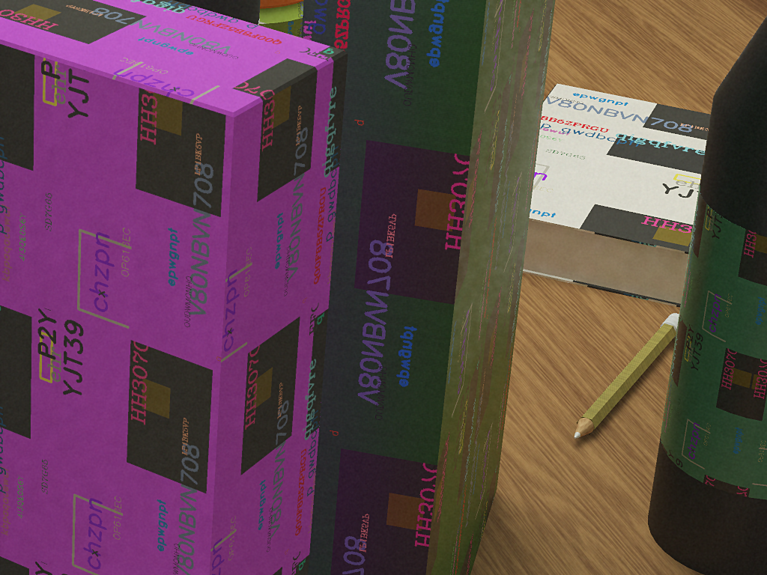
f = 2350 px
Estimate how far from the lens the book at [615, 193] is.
Roughly 116.4 cm
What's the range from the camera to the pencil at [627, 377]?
Roughly 104.5 cm
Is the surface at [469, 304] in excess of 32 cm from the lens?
Yes
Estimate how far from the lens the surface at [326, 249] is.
Roughly 60.9 cm
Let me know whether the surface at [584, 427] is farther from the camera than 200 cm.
No
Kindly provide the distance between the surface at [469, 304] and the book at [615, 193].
Roughly 42.9 cm
